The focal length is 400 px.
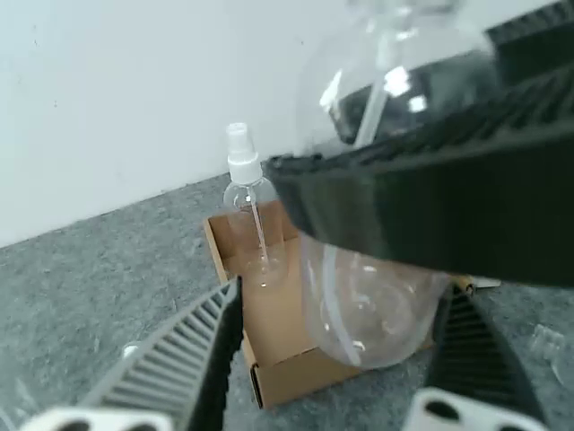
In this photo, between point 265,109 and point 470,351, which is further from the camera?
point 265,109

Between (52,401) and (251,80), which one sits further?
(251,80)

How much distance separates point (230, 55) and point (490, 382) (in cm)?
41.9

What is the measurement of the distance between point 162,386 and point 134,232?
0.333 metres

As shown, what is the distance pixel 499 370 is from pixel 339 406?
0.179 meters

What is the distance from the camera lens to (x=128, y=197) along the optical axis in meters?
0.474

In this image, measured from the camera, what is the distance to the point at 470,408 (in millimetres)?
71

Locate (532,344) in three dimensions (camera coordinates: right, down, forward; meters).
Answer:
(0.154, 0.078, 0.253)

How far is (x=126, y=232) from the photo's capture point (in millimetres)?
394

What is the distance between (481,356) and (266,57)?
421 mm

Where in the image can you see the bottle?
(368,306)

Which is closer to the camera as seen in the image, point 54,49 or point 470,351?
point 470,351

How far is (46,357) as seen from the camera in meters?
0.297

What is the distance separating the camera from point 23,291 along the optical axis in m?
0.349

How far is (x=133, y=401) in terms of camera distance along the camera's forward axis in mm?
78

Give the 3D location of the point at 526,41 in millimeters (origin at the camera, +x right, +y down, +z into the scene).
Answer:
(51, -37, 85)

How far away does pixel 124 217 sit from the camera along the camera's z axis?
1.342ft

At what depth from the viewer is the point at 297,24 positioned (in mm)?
439
